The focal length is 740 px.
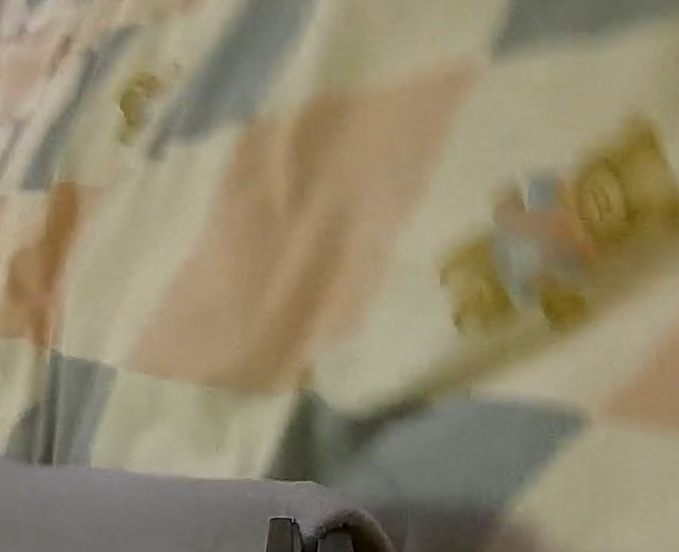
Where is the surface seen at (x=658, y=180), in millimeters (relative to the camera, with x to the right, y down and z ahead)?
(81, -26, 177)

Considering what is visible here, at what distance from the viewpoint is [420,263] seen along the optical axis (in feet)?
0.780

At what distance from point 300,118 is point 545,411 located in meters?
0.169

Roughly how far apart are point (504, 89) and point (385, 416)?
0.110 metres

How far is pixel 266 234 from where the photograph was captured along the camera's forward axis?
1.016ft

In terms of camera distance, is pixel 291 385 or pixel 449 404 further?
pixel 291 385

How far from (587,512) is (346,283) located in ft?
0.422

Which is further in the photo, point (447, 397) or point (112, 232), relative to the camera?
point (112, 232)

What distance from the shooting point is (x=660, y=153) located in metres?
0.177

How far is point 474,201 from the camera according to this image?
0.735 feet

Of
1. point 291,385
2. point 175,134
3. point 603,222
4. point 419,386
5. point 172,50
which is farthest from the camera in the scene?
point 172,50

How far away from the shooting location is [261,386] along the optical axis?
29.2 cm

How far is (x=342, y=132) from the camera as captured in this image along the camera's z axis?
0.283m

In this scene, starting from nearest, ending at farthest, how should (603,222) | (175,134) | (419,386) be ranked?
1. (603,222)
2. (419,386)
3. (175,134)

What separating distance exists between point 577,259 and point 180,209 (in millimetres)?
228

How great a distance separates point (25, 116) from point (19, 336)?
0.365 metres

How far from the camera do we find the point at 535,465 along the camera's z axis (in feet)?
0.598

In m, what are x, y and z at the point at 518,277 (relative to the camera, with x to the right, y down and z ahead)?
(0.051, 0.000, 0.207)

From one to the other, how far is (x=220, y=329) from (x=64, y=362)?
18.0 centimetres

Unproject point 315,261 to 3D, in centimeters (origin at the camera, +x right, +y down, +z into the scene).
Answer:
(-0.9, -0.6, 28.5)

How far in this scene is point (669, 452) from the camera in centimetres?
15.5

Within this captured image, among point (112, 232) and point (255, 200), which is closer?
point (255, 200)

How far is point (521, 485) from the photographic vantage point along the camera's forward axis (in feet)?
0.601
